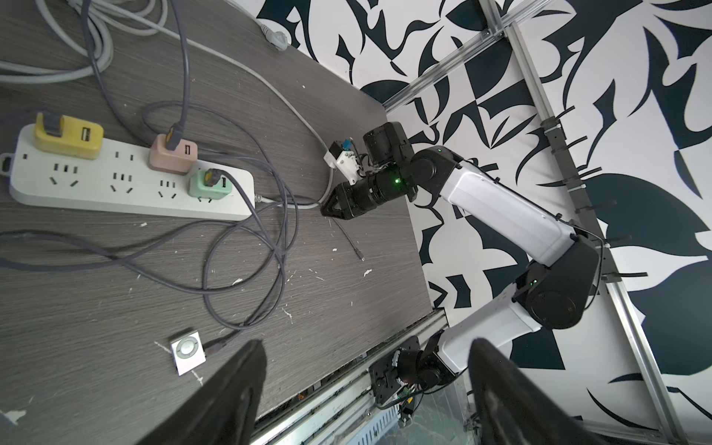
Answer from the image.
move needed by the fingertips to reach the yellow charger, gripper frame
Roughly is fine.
27 centimeters left, then 4 centimeters up, then 17 centimeters forward

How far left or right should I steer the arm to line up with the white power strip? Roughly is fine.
28 centimeters left

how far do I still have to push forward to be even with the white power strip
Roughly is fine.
20 centimeters

